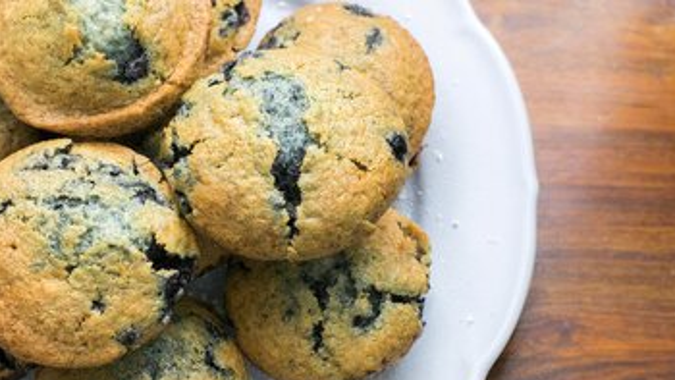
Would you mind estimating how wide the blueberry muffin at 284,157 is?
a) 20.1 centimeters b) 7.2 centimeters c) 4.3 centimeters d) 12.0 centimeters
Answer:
b)
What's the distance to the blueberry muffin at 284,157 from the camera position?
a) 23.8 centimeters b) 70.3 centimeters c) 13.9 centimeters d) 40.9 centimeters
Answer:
d)
